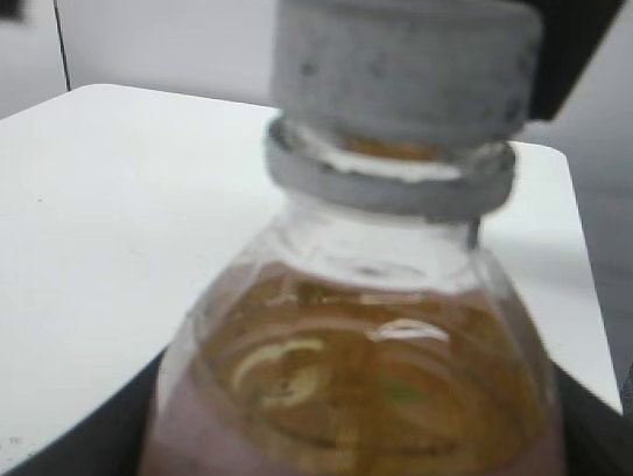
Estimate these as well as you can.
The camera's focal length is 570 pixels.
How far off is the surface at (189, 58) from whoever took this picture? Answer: Around 69.5 centimetres.
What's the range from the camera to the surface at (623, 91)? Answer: Around 55.5 centimetres.
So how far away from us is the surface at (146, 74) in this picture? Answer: Around 72.7 centimetres.
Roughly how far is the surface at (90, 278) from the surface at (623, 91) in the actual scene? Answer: Around 51.1 centimetres.
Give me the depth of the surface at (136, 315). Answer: Around 35.2 centimetres.
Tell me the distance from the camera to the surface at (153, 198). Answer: Around 47.8 centimetres.
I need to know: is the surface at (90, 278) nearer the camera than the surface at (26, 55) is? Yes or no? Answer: Yes.
